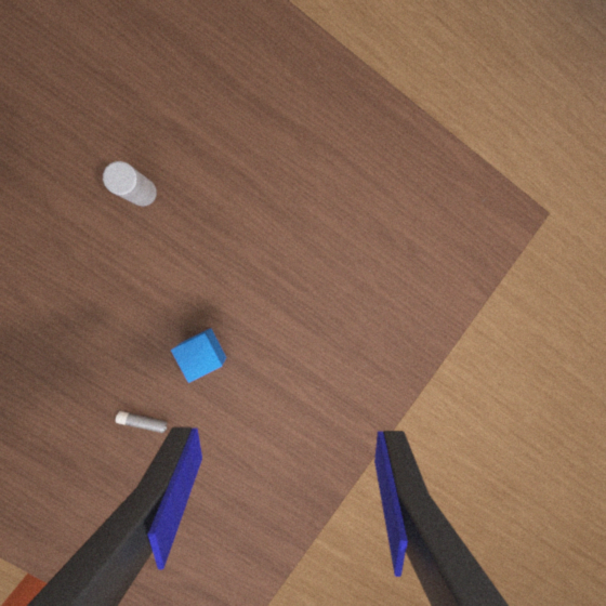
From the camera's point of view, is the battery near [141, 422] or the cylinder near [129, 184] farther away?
The battery.

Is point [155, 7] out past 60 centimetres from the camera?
No.

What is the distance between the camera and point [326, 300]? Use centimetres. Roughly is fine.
35 centimetres.

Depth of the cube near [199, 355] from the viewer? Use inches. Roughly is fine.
12 inches.

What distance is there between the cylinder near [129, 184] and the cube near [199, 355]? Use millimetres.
147 millimetres.

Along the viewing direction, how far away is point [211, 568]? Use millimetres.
365 millimetres.

